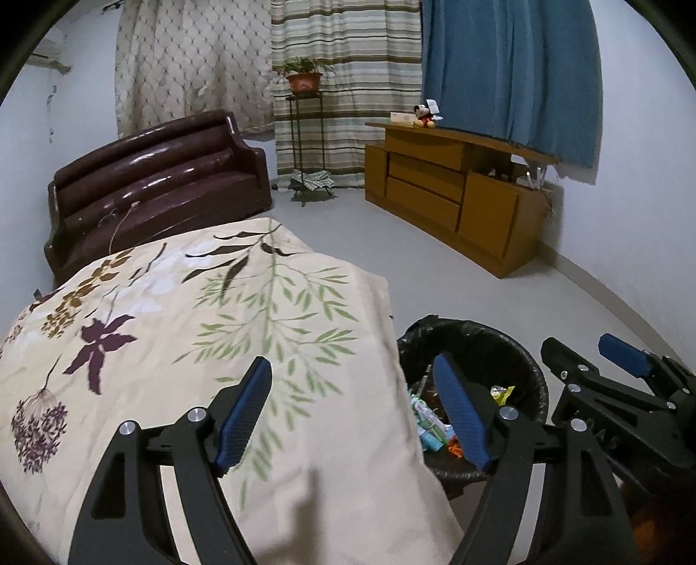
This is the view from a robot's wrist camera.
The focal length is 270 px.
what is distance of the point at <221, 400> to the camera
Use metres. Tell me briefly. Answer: The depth is 0.08 m.
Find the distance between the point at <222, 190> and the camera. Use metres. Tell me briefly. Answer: It's about 1.69 m away.
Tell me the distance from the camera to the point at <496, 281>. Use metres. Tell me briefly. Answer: I'd say 1.28 m.
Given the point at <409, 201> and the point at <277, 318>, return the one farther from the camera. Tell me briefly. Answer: I think the point at <409, 201>.
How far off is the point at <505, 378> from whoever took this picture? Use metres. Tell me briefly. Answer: Somewhere near 0.35 m.
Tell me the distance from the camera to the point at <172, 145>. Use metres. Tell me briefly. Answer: 1.65 m, roughly.
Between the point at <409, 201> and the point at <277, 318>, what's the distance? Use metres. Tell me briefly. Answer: About 1.65 m, straight-line.
